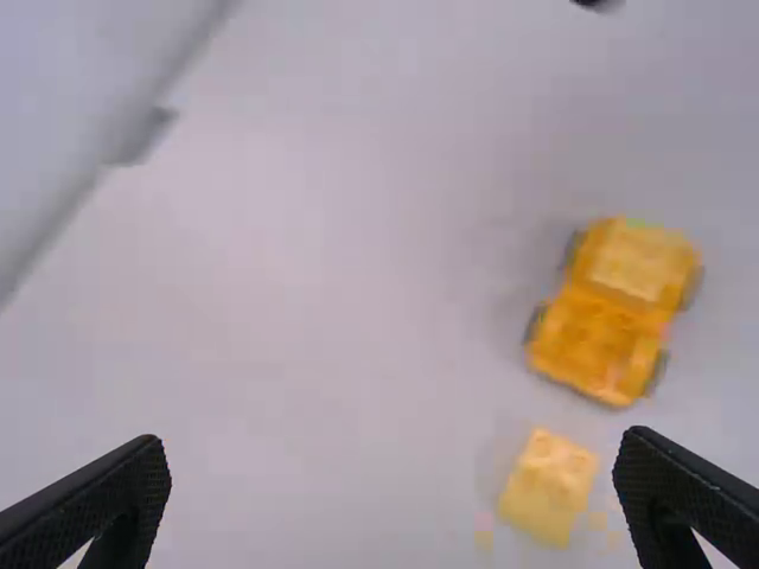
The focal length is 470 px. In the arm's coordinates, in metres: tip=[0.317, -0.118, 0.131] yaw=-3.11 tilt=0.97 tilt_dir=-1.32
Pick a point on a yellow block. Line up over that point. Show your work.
Yellow block: pixel (549, 487)
Spot straight below the gripper: (492, 497)
Offset right in the image ≈ 0.029 m
Offset up in the image ≈ 0.002 m
Image right, in the arm's axes = (cos(yaw), sin(yaw)) = (cos(-3.11), sin(-3.11)) = (-1.000, -0.032)
Image up, in the arm's axes = (-sin(yaw), cos(yaw)) = (0.032, -1.000)
Move = offset right * image right + offset up * image up = 0.029 * (-1.000, -0.032) + 0.002 * (0.032, -1.000) = (-0.029, -0.003) m
New position = tip + move = (0.317, -0.118) + (-0.029, -0.003) = (0.288, -0.121) m
Length of the move = sqrt((-0.029)^2 + (-0.003)^2) = 0.029 m
Lined up already (within 0.02 m)? 0.029 >= 0.02, so no
